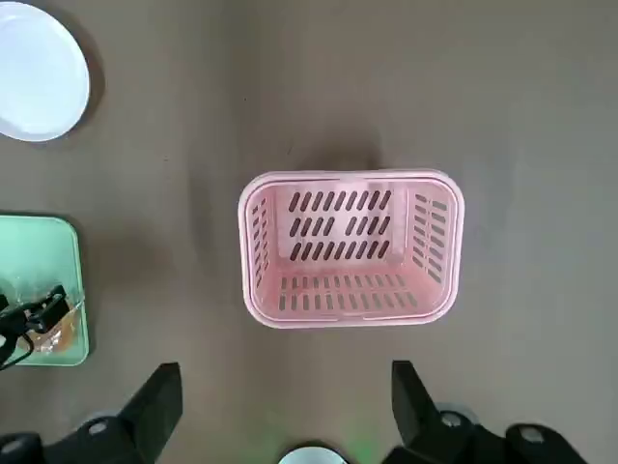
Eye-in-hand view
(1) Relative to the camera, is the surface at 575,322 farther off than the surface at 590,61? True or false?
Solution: True
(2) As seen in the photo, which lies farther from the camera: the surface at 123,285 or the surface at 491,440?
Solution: The surface at 123,285
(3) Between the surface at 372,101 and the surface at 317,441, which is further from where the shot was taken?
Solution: The surface at 317,441
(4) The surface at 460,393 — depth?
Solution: 691 millimeters
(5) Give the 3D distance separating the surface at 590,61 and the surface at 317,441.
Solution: 785 millimeters
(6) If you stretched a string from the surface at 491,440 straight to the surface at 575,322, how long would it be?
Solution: 711 millimeters
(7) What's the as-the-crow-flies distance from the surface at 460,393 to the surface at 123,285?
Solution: 634 millimeters
